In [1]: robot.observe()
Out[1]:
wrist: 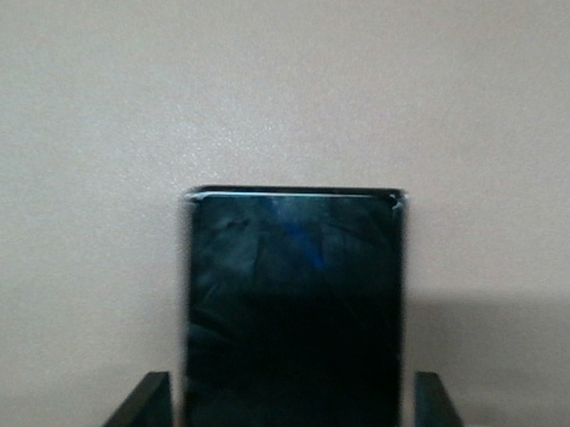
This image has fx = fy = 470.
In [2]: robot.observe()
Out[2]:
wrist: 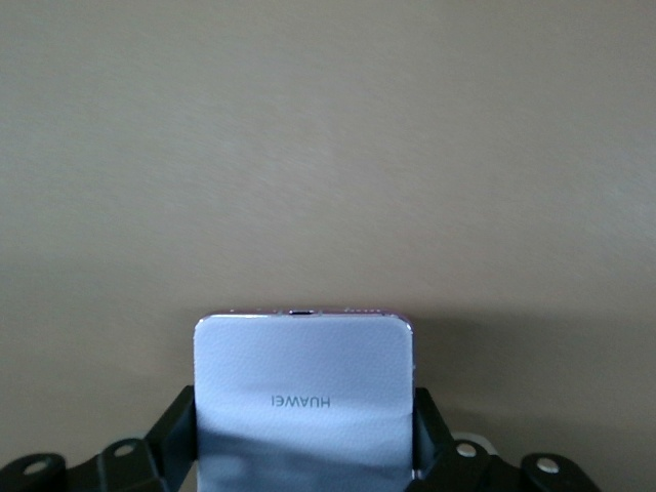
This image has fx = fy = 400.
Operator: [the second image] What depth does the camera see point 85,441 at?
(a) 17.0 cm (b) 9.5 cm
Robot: (a) 17.0 cm
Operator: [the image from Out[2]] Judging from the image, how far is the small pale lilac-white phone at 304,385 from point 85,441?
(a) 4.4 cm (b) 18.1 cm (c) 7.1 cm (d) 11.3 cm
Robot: (d) 11.3 cm
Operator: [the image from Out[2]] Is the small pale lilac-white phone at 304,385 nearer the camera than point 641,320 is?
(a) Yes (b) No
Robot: (a) Yes
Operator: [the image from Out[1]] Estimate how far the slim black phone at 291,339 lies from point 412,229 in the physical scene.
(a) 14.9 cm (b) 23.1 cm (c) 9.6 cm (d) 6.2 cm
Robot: (d) 6.2 cm
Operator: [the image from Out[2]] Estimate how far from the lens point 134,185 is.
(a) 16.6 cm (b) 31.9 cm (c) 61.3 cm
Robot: (a) 16.6 cm
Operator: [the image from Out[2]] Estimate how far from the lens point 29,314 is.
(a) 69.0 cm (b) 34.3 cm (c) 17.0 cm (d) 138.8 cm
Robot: (c) 17.0 cm
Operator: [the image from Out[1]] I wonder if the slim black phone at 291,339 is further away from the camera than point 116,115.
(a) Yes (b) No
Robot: (b) No
